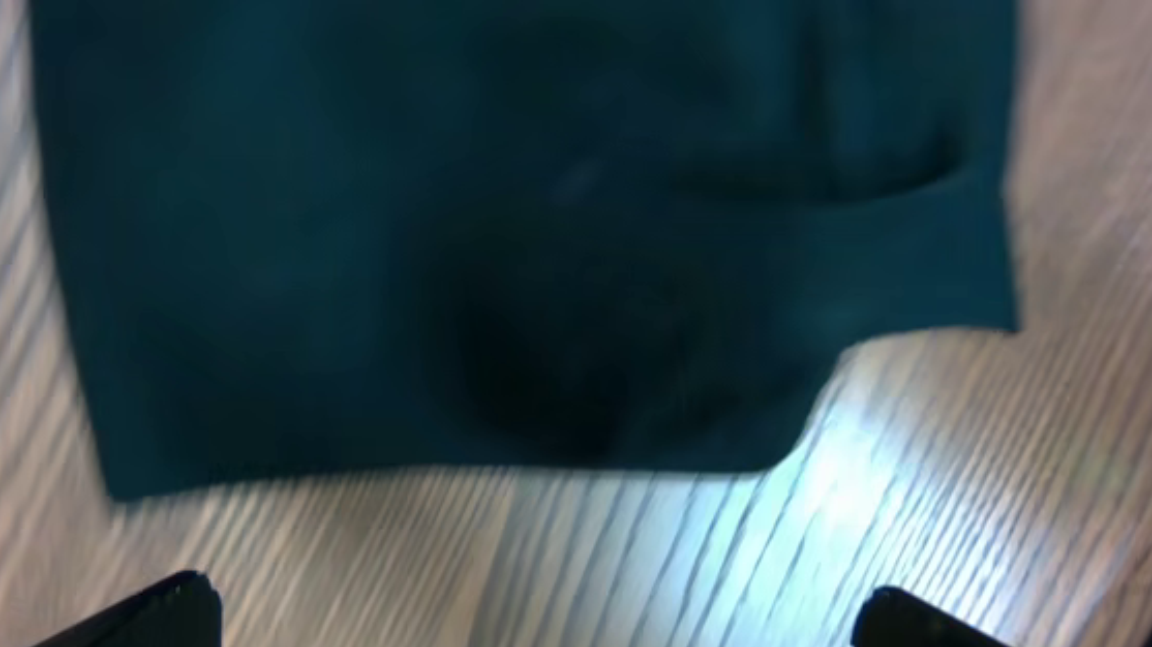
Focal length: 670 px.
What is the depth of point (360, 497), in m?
0.184
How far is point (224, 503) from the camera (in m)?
0.182
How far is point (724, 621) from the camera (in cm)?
19.8
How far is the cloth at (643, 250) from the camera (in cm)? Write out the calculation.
Physical size ≈ 25.3 cm
Opposite edges: (54, 250), (1006, 250)
Size in pixels = 1006 − 54 = 952 px
Distance = focal length × physical size ÷ size in pixels = 670 × 25.3 ÷ 952 = 17.8 cm
